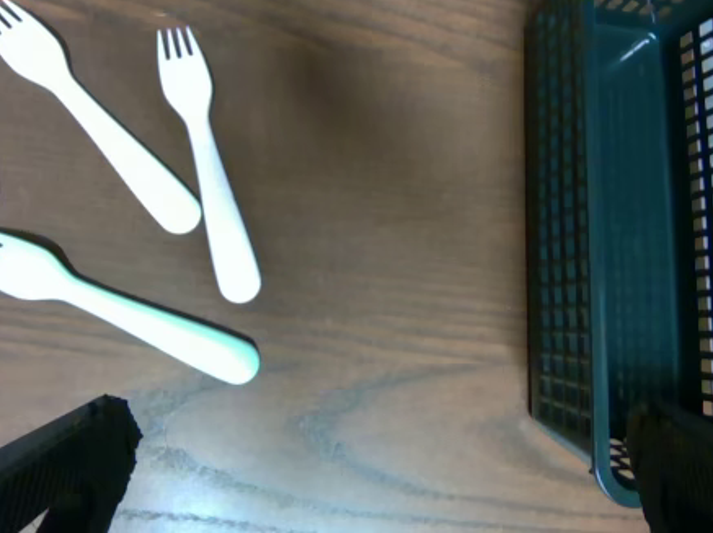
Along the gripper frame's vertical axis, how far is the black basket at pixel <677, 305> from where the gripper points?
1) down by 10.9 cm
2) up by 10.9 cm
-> 1
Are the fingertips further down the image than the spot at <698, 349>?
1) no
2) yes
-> 2
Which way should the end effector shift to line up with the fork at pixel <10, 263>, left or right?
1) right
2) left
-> 2
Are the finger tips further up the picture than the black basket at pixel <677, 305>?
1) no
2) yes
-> 1
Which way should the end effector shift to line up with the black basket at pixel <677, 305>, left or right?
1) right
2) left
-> 1
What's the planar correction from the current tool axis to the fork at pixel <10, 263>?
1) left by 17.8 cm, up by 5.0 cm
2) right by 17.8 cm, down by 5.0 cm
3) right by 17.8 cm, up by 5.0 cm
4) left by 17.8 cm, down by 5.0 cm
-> 4
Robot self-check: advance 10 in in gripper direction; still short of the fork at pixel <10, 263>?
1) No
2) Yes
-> 1
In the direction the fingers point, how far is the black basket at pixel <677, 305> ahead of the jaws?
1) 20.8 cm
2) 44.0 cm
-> 1
